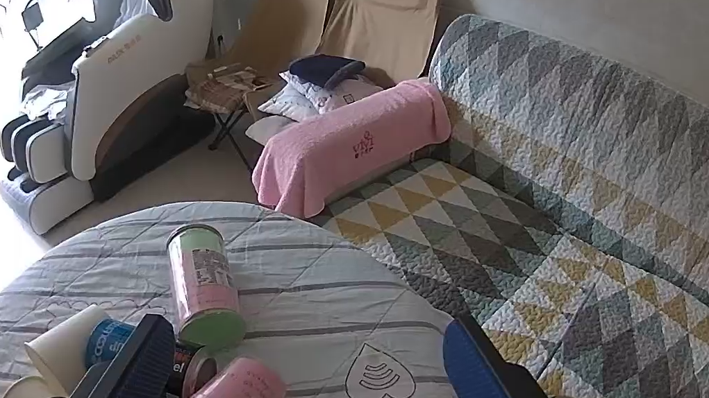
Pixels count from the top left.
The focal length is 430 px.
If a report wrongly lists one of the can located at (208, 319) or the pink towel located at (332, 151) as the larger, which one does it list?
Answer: the can
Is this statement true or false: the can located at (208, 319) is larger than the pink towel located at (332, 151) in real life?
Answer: false
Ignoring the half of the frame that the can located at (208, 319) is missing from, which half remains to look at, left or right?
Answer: left
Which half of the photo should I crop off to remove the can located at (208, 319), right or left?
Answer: left
